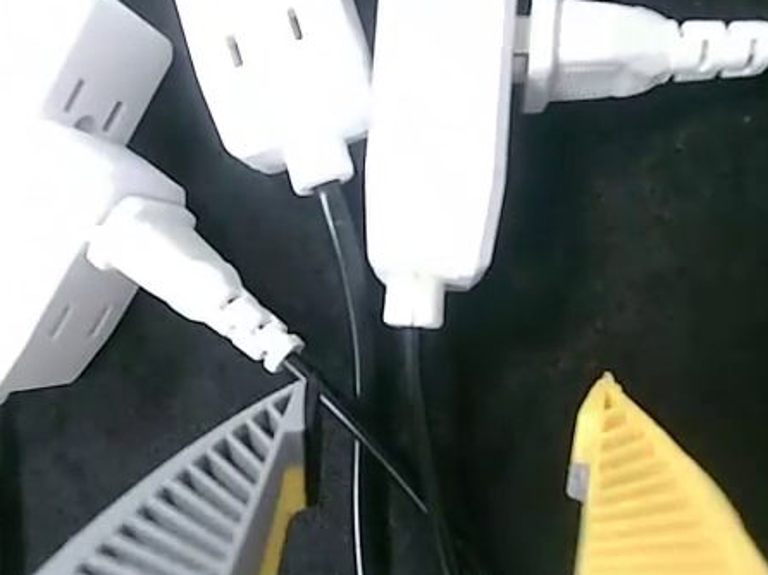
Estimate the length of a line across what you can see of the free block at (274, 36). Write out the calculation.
Actual size: about 3.1 cm
Edges: (192, 63), (356, 10)
Size in the image = sqrt((356 - 192)^2 + (63 - 10)^2) = 172 px
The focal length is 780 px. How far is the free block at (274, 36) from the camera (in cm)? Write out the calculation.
Depth = focal length * actual size / size in the image = 780 * 3.1 / 172 = 14.1 cm
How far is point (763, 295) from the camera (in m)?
0.128
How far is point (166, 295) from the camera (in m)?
0.139
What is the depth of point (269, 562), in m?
0.101
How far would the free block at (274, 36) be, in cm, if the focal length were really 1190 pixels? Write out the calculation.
Depth = focal length * actual size / size in the image = 1190 * 3.1 / 172 = 21.4 cm
